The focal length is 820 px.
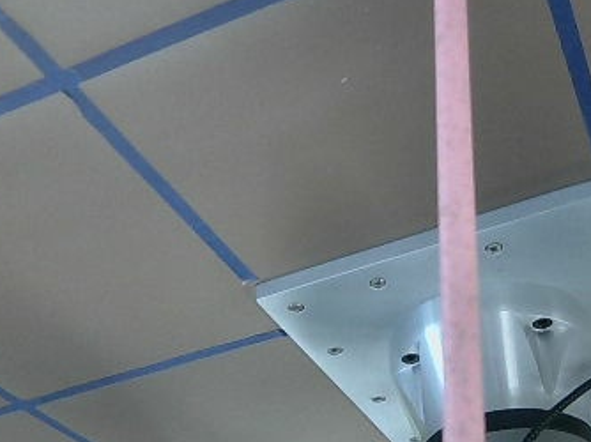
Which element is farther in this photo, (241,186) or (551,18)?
(241,186)

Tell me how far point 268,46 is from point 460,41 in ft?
0.89

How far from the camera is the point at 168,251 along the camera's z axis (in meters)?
0.53

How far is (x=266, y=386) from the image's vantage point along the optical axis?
657 millimetres

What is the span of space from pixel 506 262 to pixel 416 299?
0.07 m

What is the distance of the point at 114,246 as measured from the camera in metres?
0.53

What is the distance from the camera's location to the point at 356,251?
52.7 cm

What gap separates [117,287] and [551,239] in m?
0.28

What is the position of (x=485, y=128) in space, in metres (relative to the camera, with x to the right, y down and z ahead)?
(0.103, -0.051, 0.444)

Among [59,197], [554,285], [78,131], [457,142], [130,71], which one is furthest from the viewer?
[554,285]

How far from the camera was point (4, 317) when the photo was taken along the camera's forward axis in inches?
23.12

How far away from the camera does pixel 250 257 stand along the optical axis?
53.2 centimetres

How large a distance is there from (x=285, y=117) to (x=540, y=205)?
161mm

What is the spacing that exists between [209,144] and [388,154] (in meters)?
0.10

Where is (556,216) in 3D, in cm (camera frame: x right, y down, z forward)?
(15.5, -0.3, 47.9)

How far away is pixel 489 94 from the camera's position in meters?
0.43

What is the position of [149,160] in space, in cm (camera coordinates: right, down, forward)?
(-7.9, -3.3, 47.0)

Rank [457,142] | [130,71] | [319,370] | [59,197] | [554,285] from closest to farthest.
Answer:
1. [457,142]
2. [130,71]
3. [59,197]
4. [554,285]
5. [319,370]

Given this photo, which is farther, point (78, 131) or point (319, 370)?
point (319, 370)

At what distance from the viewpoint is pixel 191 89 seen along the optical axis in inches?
16.96

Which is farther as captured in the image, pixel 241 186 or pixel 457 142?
pixel 241 186

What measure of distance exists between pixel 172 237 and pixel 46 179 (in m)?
0.08

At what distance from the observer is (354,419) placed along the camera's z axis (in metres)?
0.70
